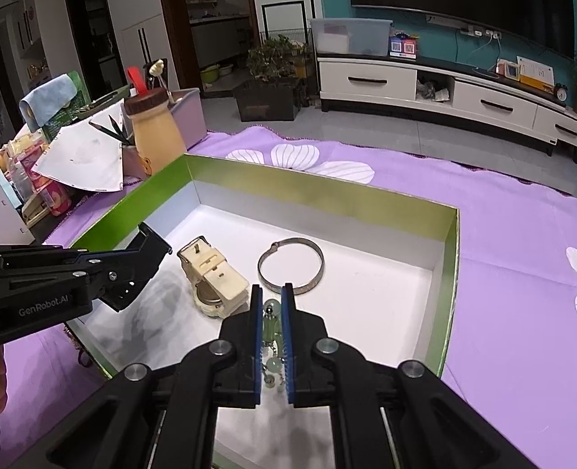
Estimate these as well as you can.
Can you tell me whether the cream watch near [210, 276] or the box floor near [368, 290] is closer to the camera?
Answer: cream watch
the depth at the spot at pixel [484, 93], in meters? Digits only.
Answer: 1.169
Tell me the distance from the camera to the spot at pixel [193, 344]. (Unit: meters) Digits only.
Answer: 0.198
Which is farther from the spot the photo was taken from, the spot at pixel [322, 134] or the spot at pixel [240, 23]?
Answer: spot at pixel [240, 23]
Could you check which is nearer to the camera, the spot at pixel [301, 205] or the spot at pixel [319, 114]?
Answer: spot at pixel [301, 205]
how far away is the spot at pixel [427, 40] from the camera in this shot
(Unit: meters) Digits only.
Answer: 1.329
